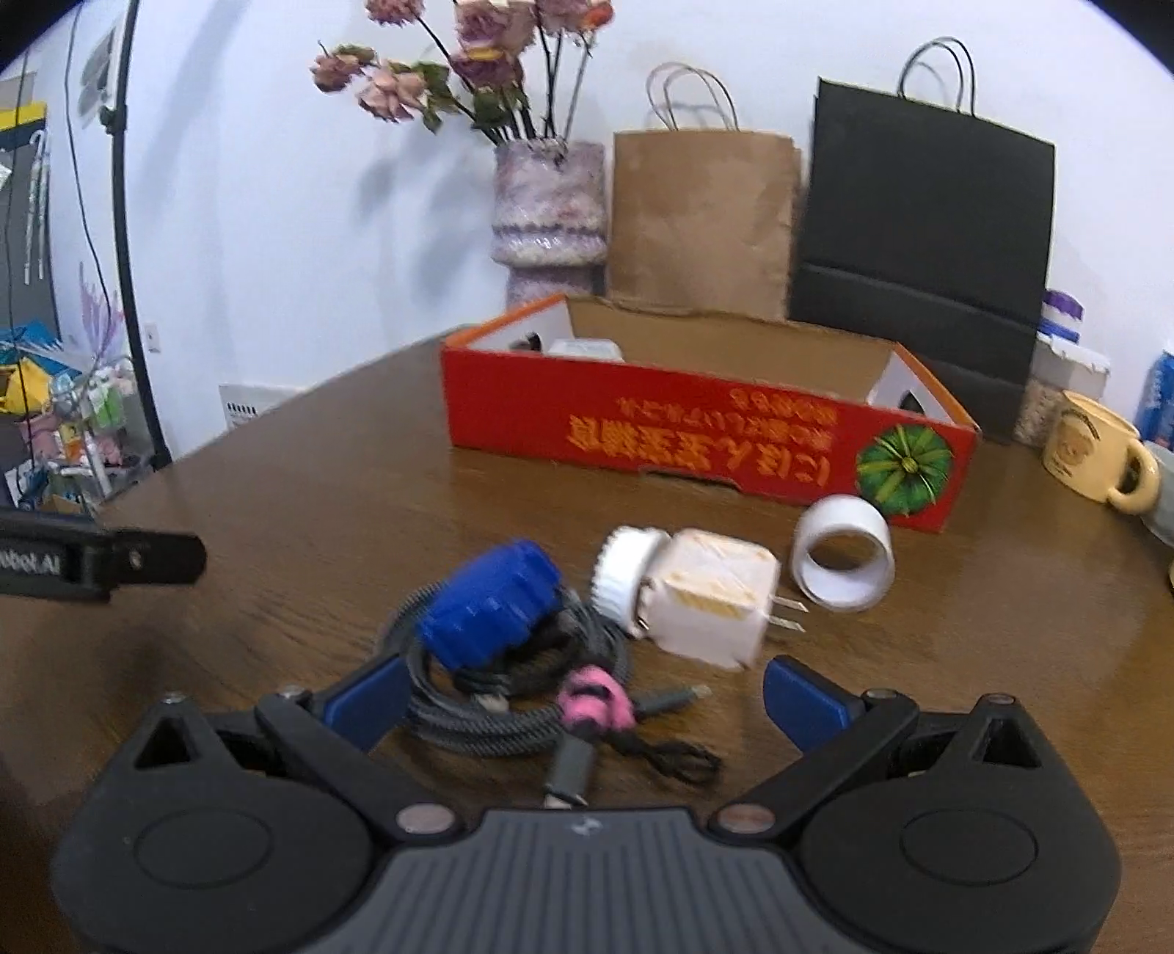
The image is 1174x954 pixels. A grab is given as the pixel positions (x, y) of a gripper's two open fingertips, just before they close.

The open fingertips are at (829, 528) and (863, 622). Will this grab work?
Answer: Yes

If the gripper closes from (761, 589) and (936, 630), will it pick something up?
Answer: No

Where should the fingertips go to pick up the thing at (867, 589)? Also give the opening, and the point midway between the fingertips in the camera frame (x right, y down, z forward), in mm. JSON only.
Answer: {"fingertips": [[756, 542], [910, 583]], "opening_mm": 79, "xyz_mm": [114, 16, 236]}

